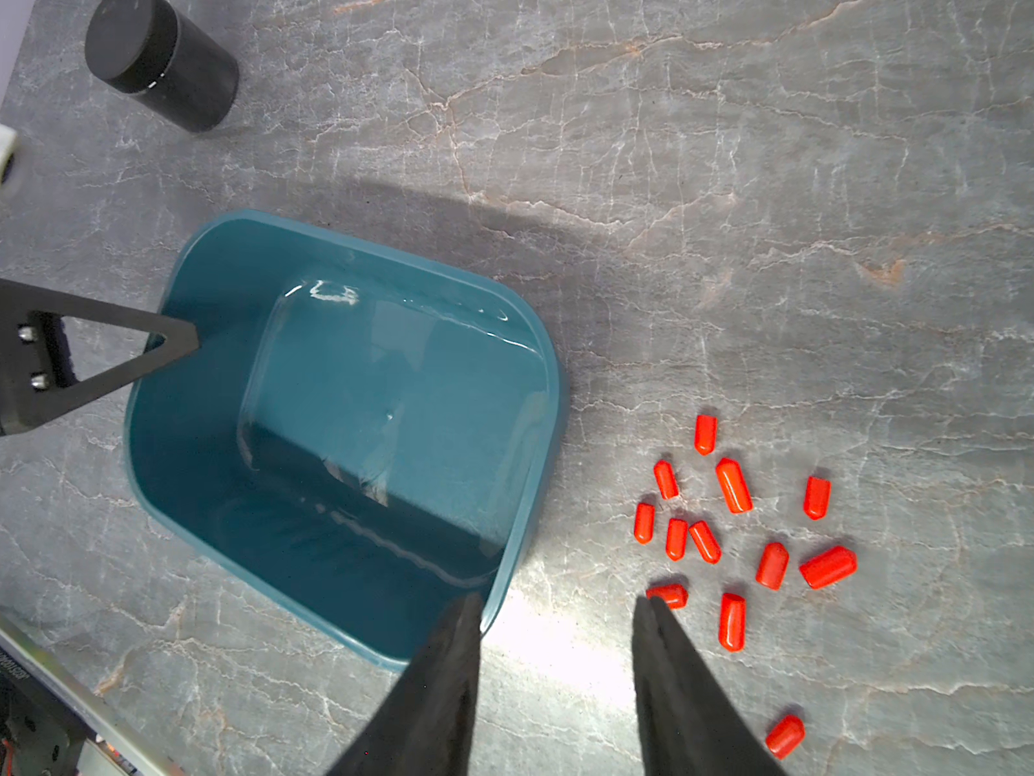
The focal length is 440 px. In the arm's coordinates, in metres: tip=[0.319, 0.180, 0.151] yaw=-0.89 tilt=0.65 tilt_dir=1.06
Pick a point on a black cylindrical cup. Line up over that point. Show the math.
Black cylindrical cup: pixel (150, 52)
Spot straight below the gripper: (625, 520)
Offset right in the picture ≈ -0.299 m
Offset up in the picture ≈ 0.269 m
Picture right, in the arm's axes = (cos(yaw), sin(yaw)) = (cos(-0.89), sin(-0.89)) = (0.629, -0.777)
Picture up, in the arm's axes = (-sin(yaw), cos(yaw)) = (0.777, 0.629)
Move = offset right * picture right + offset up * picture up = -0.299 * (0.629, -0.777) + 0.269 * (0.777, 0.629) = (0.021, 0.402) m
Target = tip + move = (0.319, 0.180) + (0.021, 0.402) = (0.340, 0.582) m
Distance to move = sqrt(0.021^2 + 0.402^2) = 0.403 m
Lined up to begin with (within 0.02 m)? 0.403 >= 0.02, so no
